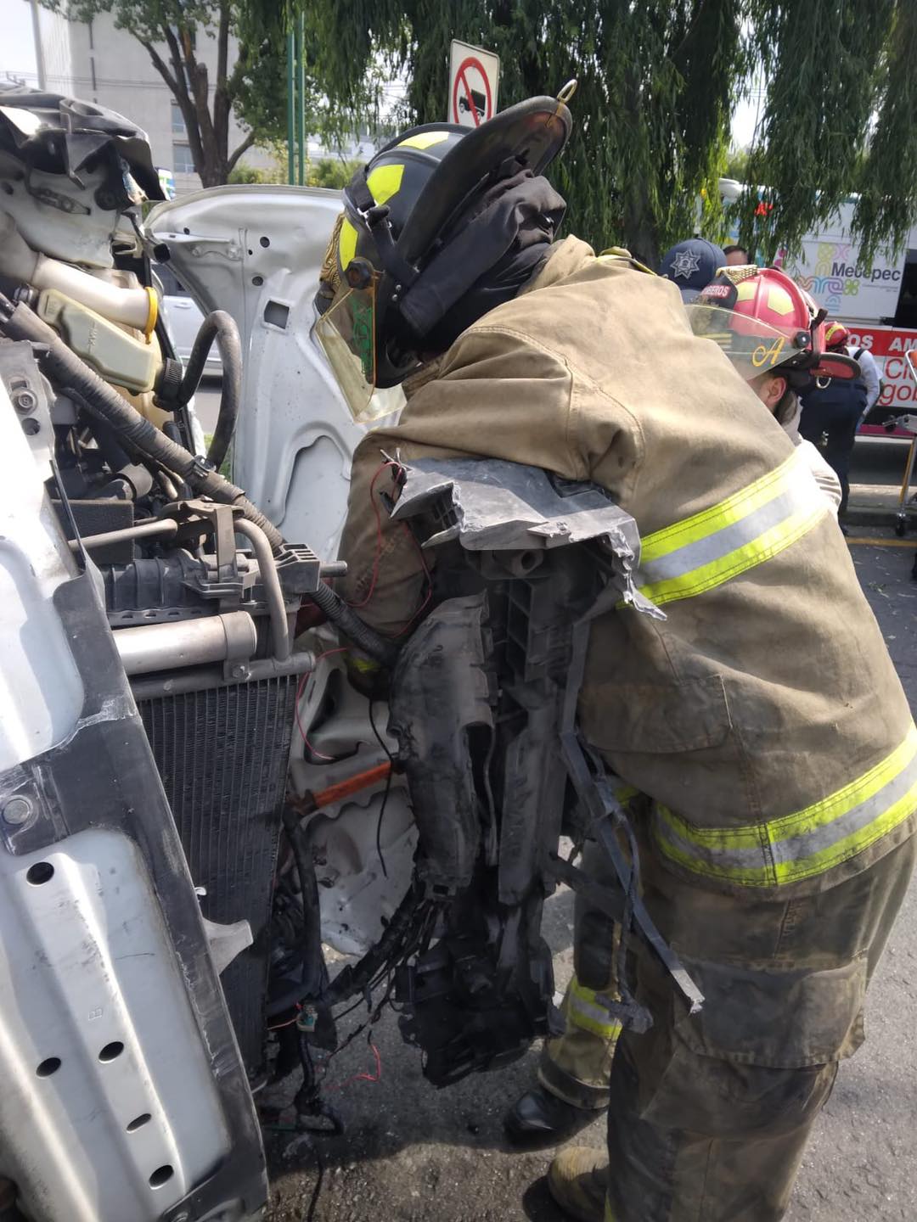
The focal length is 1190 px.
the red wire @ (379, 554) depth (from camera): 1.42 meters.
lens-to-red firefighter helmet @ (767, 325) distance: 2.48 meters.
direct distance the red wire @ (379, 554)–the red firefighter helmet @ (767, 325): 1.39 meters.
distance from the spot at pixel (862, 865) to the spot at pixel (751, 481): 0.47 meters.
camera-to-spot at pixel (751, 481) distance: 1.35 meters.
